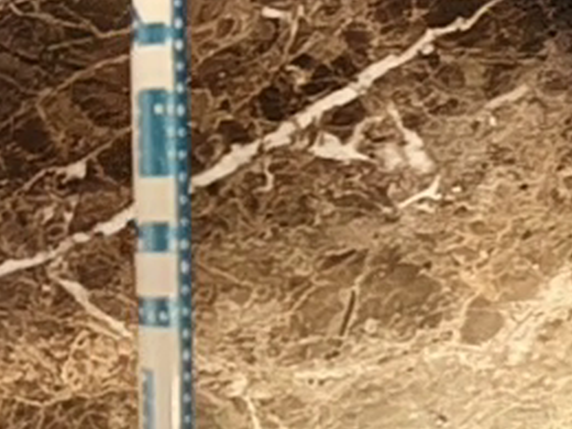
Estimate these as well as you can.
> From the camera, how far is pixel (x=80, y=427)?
27.0cm.
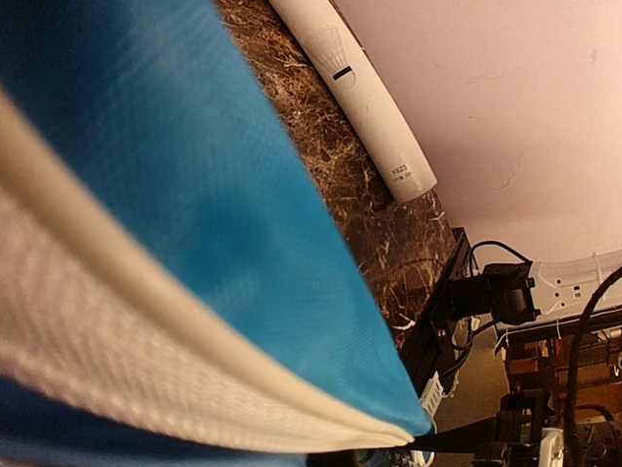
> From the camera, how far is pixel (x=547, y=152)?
52.3cm.
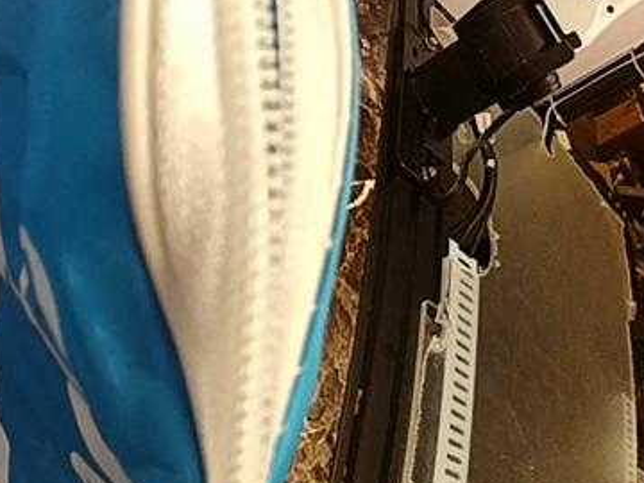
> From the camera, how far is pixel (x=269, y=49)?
6.4cm.
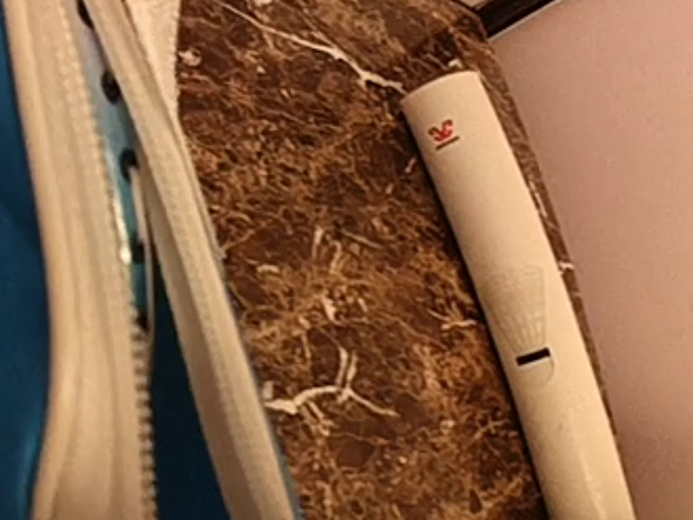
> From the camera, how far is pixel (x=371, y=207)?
47.9cm.
